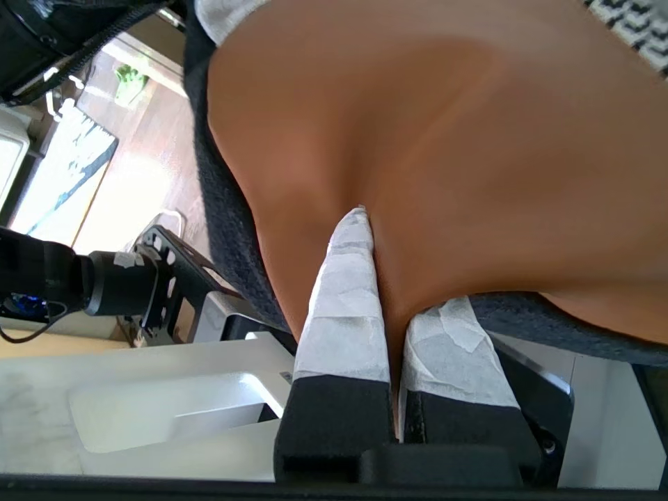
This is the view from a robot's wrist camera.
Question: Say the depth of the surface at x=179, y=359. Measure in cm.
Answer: Around 35.8 centimetres.

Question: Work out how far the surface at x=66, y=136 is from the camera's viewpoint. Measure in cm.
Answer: Around 288.8 centimetres.

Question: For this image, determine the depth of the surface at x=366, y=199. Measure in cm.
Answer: Around 14.9 centimetres.

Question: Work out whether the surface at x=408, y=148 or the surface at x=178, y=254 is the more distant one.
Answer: The surface at x=178, y=254.

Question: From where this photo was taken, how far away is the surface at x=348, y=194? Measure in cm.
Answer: Around 15.4 centimetres.

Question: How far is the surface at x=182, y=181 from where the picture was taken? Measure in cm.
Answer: Around 192.9 centimetres.

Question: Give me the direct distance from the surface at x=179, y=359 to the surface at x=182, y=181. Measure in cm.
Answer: Around 169.9 centimetres.

